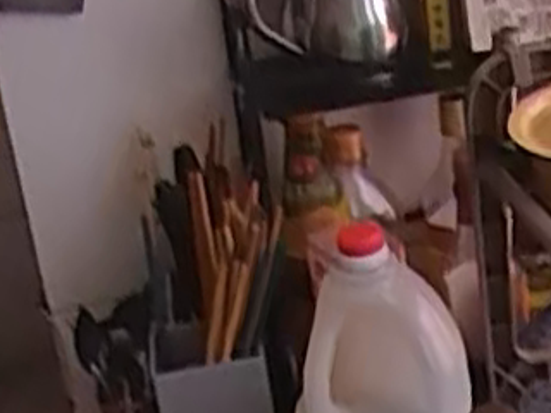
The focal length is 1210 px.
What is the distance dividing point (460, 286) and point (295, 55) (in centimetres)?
24.4

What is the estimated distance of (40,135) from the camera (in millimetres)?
1099

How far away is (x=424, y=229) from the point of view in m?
1.030

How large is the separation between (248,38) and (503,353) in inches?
12.21

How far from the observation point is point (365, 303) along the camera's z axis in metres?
0.781

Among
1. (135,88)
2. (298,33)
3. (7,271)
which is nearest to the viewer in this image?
(298,33)

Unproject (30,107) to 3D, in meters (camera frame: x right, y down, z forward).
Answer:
(-0.220, -0.089, 1.097)

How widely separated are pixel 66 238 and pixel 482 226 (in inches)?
18.08

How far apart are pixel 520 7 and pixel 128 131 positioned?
0.378 metres

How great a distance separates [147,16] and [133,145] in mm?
119

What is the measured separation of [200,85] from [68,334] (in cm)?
24.8

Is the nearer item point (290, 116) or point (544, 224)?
point (544, 224)

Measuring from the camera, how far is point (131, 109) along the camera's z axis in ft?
3.460

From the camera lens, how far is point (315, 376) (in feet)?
2.595

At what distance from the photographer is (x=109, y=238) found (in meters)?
1.095

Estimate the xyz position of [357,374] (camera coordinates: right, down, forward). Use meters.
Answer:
(0.054, 0.111, 0.799)

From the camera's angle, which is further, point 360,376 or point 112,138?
point 112,138

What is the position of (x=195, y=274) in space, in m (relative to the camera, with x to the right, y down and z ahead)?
(-0.060, 0.051, 0.917)

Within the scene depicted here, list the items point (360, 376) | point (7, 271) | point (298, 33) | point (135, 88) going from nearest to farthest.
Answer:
1. point (360, 376)
2. point (298, 33)
3. point (135, 88)
4. point (7, 271)

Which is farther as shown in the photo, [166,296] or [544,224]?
[166,296]

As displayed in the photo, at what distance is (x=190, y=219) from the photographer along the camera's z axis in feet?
2.970

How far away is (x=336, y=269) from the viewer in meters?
0.775

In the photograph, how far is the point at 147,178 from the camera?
1.052m
